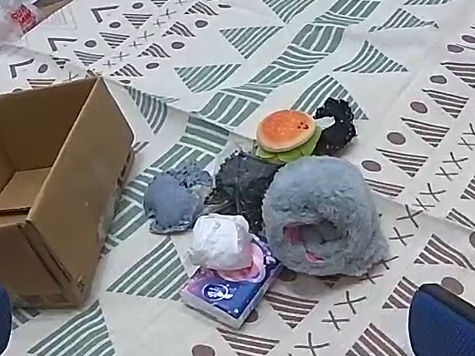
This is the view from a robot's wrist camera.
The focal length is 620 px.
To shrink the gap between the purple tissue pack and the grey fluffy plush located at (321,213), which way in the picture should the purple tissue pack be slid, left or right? Right.
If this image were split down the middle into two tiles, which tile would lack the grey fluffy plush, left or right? Left.
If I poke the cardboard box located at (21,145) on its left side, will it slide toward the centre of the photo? Yes.
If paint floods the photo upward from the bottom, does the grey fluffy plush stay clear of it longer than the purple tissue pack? Yes.
